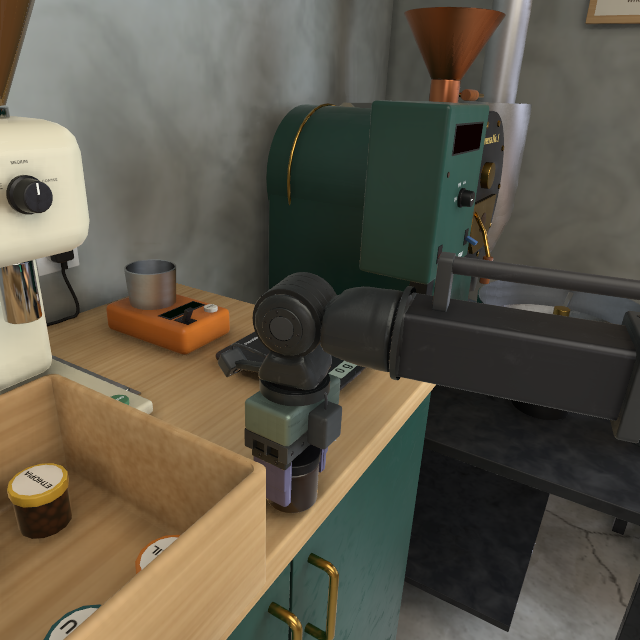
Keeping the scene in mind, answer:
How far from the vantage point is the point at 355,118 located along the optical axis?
128.8cm

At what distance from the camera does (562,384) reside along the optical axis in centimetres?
41.4

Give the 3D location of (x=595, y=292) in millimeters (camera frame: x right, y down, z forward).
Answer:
(207, -21, 405)

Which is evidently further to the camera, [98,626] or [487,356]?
[487,356]

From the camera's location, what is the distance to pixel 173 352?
0.897m

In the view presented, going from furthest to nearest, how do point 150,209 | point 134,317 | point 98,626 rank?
point 150,209, point 134,317, point 98,626

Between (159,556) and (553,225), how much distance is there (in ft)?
5.759

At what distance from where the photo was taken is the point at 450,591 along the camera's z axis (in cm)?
136.3

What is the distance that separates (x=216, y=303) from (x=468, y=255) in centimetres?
62.2

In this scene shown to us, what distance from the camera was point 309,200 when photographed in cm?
132.7

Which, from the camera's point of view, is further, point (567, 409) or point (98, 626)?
point (567, 409)

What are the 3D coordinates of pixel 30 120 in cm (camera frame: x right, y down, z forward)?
(-30.9, -21.3, 57.5)

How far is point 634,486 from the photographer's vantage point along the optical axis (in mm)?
1092

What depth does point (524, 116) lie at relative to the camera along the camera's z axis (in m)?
1.443

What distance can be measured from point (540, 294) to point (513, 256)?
47.8cm

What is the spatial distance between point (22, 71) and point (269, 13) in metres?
0.676

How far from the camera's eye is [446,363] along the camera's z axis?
44.0 centimetres

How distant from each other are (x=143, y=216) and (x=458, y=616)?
4.335ft

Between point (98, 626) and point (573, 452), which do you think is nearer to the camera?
point (98, 626)

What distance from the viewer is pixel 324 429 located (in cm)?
51.1

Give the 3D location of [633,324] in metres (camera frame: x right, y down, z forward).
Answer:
(0.241, 0.003, 0.415)

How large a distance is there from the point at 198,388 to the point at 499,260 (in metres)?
1.429

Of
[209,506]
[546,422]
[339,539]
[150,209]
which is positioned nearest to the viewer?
[209,506]
